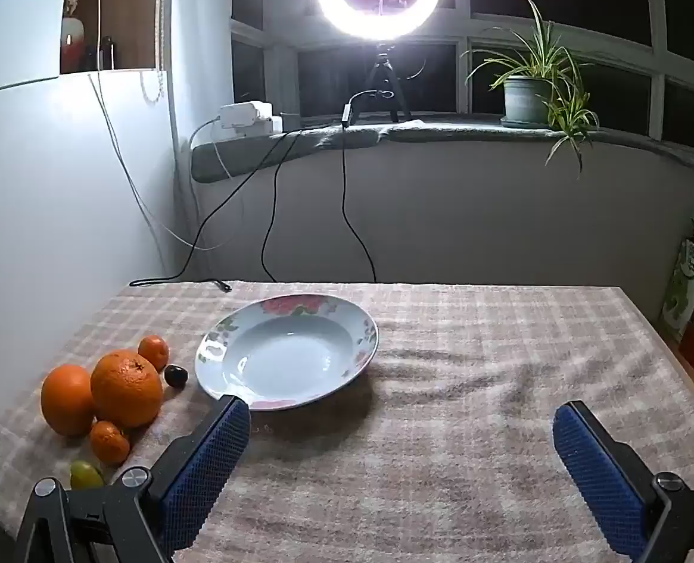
Guess how far the spot at (350, 180) is from the lens.

70.5 centimeters from the camera.

Please tell me the depth of the spot at (645, 150) as seen from the camera.

The camera is 54.5 centimeters from the spot at (645, 150).

Depth check: which is nearer the camera, the spot at (534, 89) or the spot at (464, 281)?

The spot at (534, 89) is closer to the camera.

Find the depth of the spot at (273, 261).

Maybe 81.5 centimeters.

What is the depth value of the spot at (323, 235)?

Close to 76.7 centimeters.

